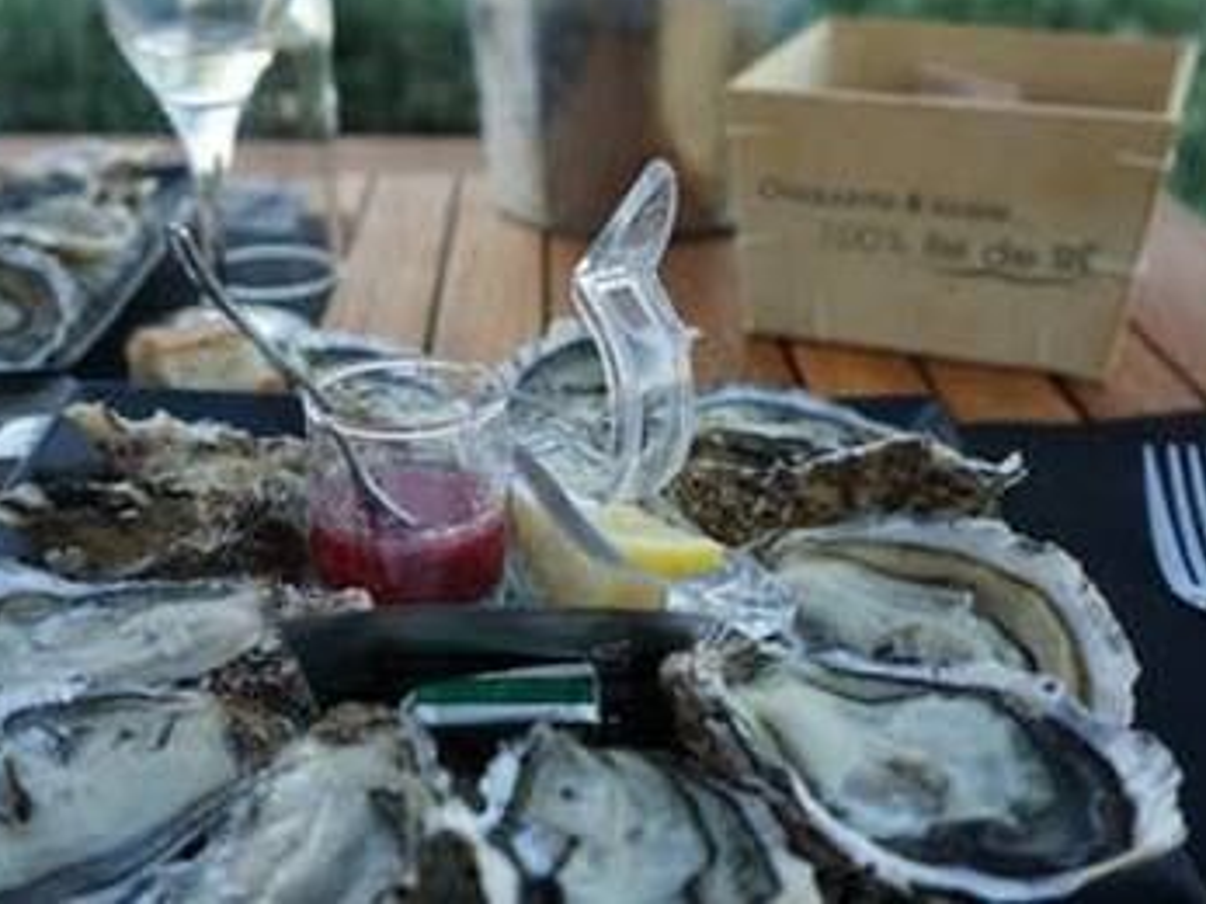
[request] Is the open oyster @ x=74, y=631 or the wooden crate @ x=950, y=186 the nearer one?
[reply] open oyster
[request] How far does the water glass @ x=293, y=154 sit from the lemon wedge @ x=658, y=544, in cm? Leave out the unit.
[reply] 40.8
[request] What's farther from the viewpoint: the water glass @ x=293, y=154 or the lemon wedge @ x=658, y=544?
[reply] water glass
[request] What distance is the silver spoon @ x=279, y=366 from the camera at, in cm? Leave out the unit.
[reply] 63.9
